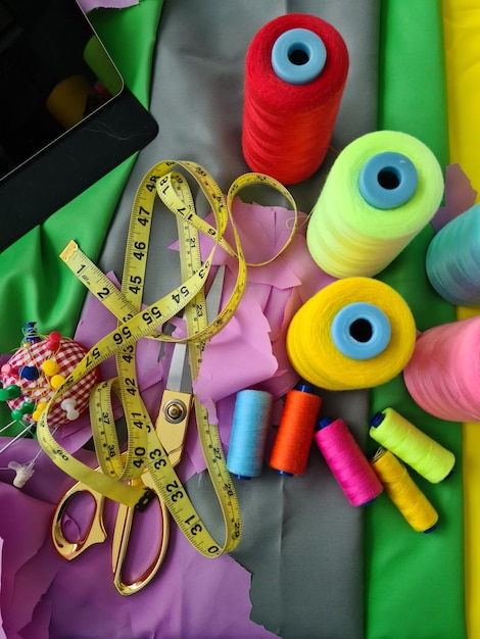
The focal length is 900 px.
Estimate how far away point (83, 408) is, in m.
0.66
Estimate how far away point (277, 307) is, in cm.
67.7
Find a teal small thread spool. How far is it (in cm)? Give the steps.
Location: (249, 433)
Edges: (242, 478), (256, 390)
Size in pixels = √((256 − 242)² + (478 − 390)²) = 89 px
Physical size ≈ 6.3 cm
Depth = focal length × physical size ÷ size in pixels = 900 × 6.3 ÷ 89 = 63.7 cm
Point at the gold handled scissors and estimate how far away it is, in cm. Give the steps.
Location: (125, 513)
Edges: (115, 587), (223, 272)
Size in pixels = √((223 − 115)² + (587 − 272)²) = 333 px
Physical size ≈ 24.3 cm
Depth = focal length × physical size ÷ size in pixels = 900 × 24.3 ÷ 333 = 65.7 cm
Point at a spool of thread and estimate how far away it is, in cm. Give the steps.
Location: (291, 95)
Edges: (279, 181), (303, 13)
Size in pixels = √((303 − 279)² + (181 − 13)²) = 170 px
Physical size ≈ 11.4 cm
Depth = focal length × physical size ÷ size in pixels = 900 × 11.4 ÷ 170 = 60.4 cm
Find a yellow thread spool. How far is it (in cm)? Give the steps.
Location: (353, 333)
Edges: (288, 355), (412, 315)
Size in pixels = √((412 − 288)² + (355 − 315)²) = 130 px
Physical size ≈ 8.6 cm
Depth = focal length × physical size ÷ size in pixels = 900 × 8.6 ÷ 130 = 59.5 cm
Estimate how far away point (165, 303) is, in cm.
67.2
